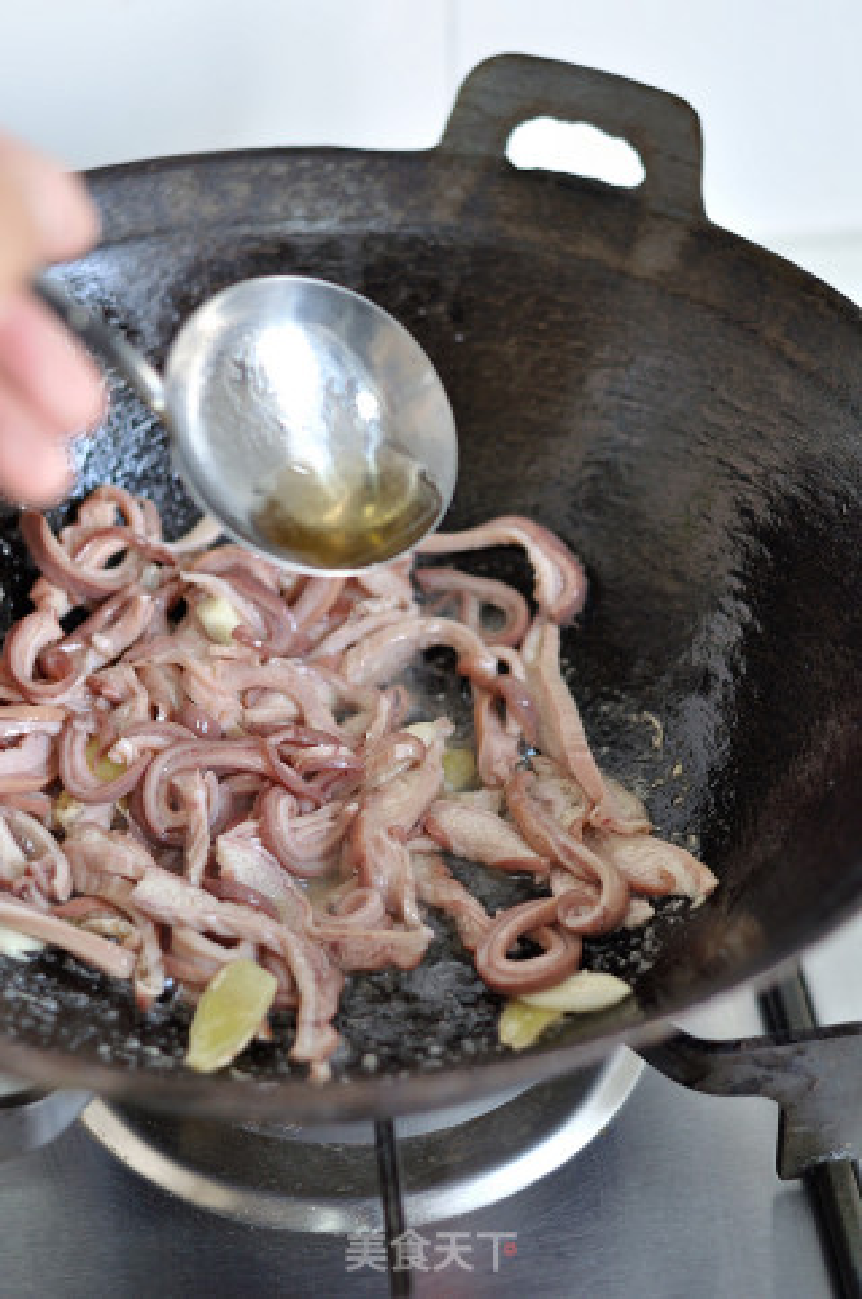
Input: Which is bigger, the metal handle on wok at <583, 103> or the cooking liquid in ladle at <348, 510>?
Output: the metal handle on wok
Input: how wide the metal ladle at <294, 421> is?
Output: 8.5 cm
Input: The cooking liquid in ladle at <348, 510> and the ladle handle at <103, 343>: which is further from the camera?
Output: the cooking liquid in ladle
